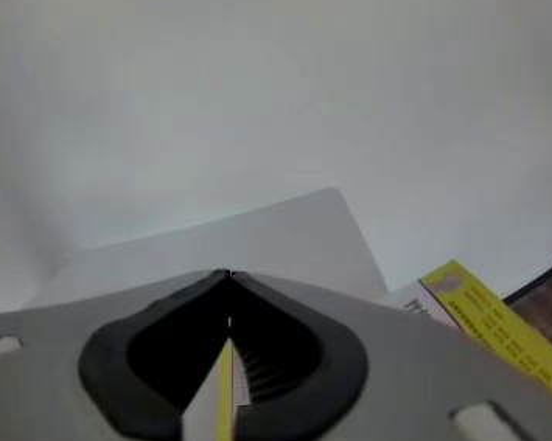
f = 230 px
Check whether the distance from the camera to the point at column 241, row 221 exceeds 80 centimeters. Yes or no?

No.

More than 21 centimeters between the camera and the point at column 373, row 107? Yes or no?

Yes.

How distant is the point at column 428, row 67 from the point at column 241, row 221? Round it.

Roughly 49 centimeters.

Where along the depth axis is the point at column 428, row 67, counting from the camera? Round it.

Roughly 36 centimeters.

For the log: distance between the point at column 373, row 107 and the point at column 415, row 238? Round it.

Roughly 33 centimeters.

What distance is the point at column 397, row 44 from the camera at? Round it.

Roughly 34 centimeters.

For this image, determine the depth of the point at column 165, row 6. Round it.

Roughly 29 centimeters.

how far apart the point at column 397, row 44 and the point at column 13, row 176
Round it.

Roughly 111 centimeters.

